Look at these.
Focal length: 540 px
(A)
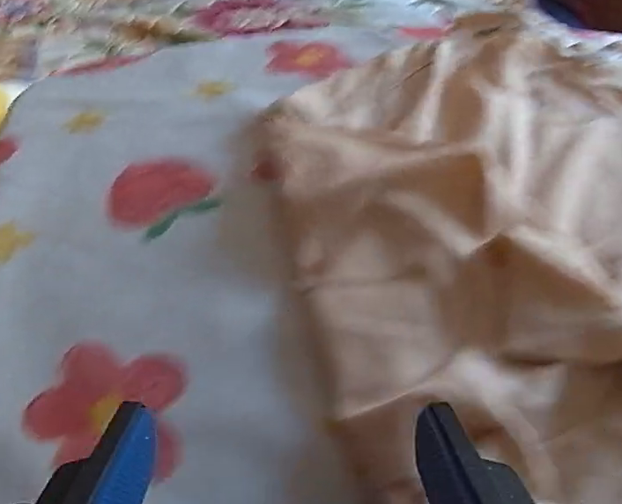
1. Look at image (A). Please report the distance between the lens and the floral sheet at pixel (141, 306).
From the lens, the floral sheet at pixel (141, 306) is about 180mm away.
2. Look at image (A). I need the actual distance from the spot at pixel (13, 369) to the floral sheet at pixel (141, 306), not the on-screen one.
Taking depth into account, the spot at pixel (13, 369) and the floral sheet at pixel (141, 306) are 50mm apart.
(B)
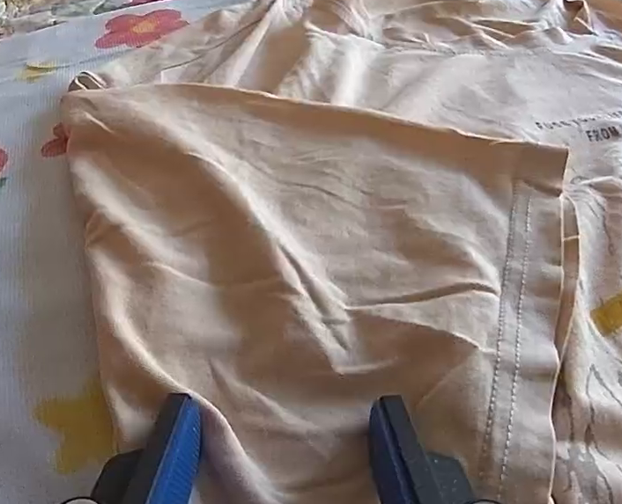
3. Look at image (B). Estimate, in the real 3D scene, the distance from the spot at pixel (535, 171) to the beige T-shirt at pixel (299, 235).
The distance from the spot at pixel (535, 171) to the beige T-shirt at pixel (299, 235) is 89mm.
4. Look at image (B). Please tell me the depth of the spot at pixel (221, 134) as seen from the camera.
The distance from the camera to the spot at pixel (221, 134) is 187mm.
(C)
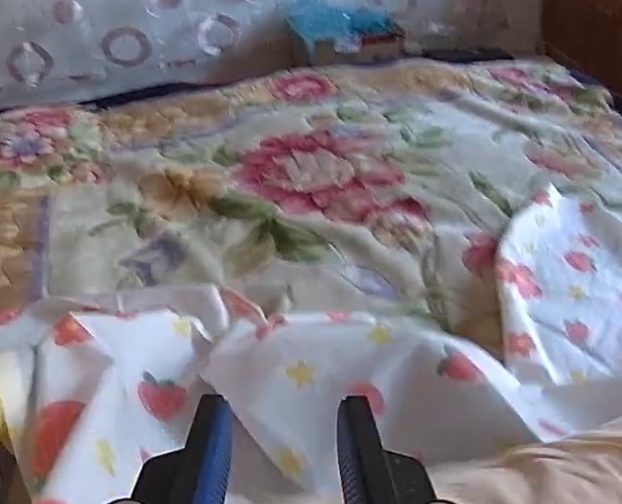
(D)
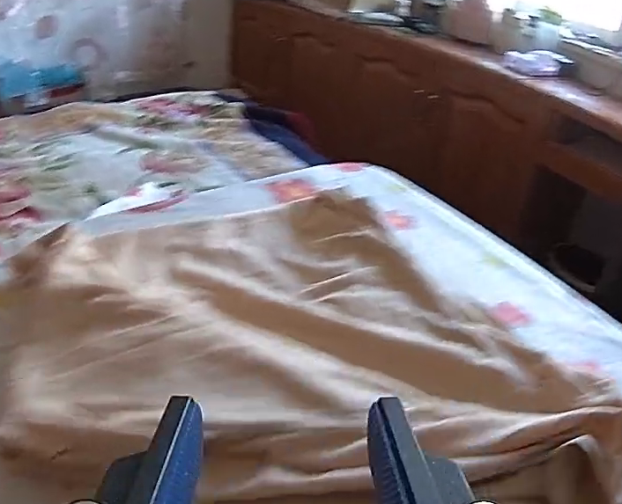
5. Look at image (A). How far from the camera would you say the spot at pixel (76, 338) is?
Along the camera's viewing axis, the spot at pixel (76, 338) is 169mm out.
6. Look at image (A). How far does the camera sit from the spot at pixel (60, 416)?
The camera is separated from the spot at pixel (60, 416) by 149mm.
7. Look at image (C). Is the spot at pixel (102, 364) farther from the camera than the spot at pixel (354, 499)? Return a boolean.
true
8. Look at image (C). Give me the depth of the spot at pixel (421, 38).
Looking through the camera, the spot at pixel (421, 38) is about 1761mm away.
